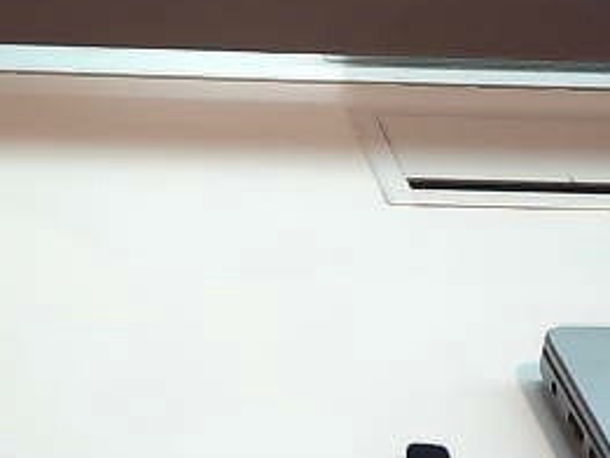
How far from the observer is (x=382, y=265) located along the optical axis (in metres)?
0.471

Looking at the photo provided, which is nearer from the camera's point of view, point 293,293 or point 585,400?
point 585,400

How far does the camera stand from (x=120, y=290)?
0.431m

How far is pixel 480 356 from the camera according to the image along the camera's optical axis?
16.54 inches

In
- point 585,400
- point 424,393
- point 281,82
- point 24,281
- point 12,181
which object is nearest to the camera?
point 585,400

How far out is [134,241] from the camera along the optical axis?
0.466 m

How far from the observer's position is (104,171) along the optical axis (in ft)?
1.711

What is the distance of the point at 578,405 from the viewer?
0.369m

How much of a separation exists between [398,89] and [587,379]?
307 mm

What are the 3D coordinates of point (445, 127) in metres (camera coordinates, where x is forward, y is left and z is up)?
(0.605, -0.078, 0.057)

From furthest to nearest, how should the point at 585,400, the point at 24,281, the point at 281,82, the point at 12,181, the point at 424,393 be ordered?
the point at 281,82, the point at 12,181, the point at 24,281, the point at 424,393, the point at 585,400

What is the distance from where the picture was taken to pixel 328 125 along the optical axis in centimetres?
59.5

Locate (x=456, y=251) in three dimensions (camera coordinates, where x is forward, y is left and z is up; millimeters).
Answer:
(487, -67, -10)

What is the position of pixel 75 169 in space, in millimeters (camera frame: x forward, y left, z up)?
(521, 114, 30)

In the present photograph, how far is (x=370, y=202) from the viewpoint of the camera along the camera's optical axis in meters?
0.520

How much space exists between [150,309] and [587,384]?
16.3 centimetres

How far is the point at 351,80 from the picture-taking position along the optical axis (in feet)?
2.160

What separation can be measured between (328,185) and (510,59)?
0.179m

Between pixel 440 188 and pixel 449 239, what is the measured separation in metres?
0.051

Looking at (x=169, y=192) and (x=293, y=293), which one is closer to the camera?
(x=293, y=293)

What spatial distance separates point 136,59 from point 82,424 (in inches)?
12.50

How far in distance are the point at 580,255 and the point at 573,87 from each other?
0.697 feet
